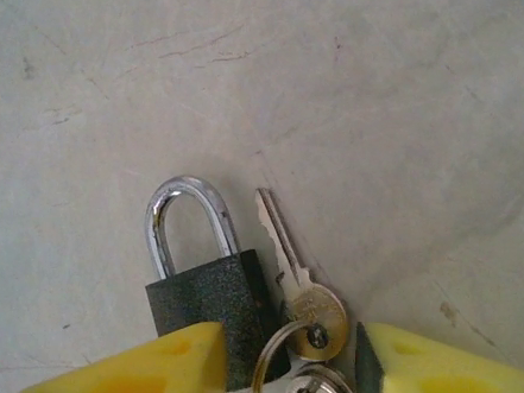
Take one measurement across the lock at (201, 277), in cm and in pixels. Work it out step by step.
Actual span ≈ 5.1 cm
Endpoints: (168, 181), (240, 388)
Span in pixels = sqrt((240 - 168)^2 + (388 - 181)^2) = 219 px
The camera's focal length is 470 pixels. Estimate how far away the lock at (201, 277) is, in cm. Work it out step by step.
Depth = focal length * actual span / span in pixels = 470 * 5.1 / 219 = 10.9 cm
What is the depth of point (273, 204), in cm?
10.8
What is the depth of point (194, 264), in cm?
12.2
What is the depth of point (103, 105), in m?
0.141
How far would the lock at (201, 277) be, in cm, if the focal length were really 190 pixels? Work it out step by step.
Depth = focal length * actual span / span in pixels = 190 * 5.1 / 219 = 4.4 cm
